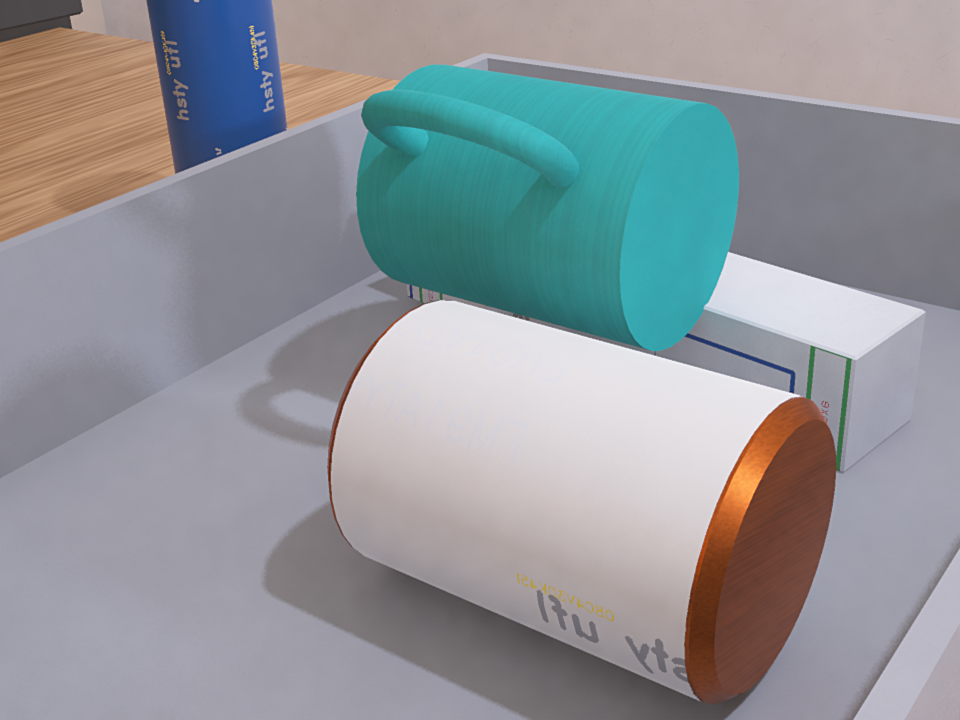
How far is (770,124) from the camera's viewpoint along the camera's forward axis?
49.1 cm

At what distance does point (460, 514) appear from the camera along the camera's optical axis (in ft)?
0.96

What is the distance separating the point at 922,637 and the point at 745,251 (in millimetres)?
327

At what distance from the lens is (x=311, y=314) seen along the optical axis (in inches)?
19.63

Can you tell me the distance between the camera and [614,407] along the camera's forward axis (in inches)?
11.07

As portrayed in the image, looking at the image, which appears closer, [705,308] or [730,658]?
[730,658]

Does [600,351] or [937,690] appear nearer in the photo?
[937,690]

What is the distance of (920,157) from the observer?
46.1cm

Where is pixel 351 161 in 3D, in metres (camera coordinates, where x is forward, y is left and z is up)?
(0.502, 0.052, 0.080)

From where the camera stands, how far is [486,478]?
287mm

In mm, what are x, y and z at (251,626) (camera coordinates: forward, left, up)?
(330, 61, -71)

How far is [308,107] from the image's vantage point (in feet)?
2.52

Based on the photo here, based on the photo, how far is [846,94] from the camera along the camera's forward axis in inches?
33.05

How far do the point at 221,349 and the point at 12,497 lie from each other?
0.339ft

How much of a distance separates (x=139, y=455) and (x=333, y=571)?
97 mm

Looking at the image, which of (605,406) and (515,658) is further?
(515,658)

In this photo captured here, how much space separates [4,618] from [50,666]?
0.03 m

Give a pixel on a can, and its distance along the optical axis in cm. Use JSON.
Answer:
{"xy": [587, 491], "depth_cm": 27.3}
